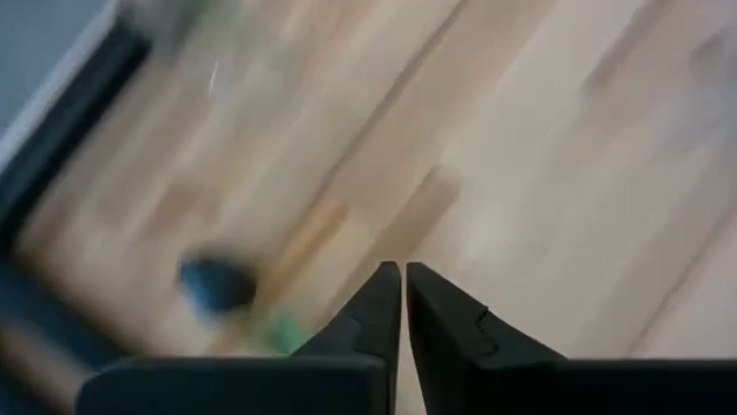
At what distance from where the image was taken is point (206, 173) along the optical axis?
0.234 meters

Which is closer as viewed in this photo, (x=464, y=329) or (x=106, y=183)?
(x=464, y=329)

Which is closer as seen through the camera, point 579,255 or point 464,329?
point 464,329

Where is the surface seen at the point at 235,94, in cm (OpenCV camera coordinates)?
(-8.2, -6.9, 23.4)

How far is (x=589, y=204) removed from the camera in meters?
0.229

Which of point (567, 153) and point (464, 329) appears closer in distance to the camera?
point (464, 329)

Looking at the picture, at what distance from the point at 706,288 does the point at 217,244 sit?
29.8 centimetres

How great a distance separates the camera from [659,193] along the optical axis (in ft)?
0.750

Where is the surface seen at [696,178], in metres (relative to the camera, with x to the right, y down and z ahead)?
(0.198, -0.017, 0.228)

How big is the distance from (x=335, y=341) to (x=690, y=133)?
0.269 m

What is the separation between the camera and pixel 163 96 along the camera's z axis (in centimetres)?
23.6

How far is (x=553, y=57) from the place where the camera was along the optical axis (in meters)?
0.231

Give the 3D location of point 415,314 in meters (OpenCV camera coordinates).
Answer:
(0.011, 0.025, 0.088)

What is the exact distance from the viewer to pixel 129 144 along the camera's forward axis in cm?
23.5

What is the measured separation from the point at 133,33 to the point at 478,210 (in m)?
0.232

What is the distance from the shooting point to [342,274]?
0.232 metres

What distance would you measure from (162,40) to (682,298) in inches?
13.95

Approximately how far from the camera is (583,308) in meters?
0.229

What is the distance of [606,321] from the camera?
0.749 feet

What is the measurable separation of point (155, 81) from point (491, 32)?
20.9 centimetres

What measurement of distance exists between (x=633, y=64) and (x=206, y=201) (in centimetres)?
27.3
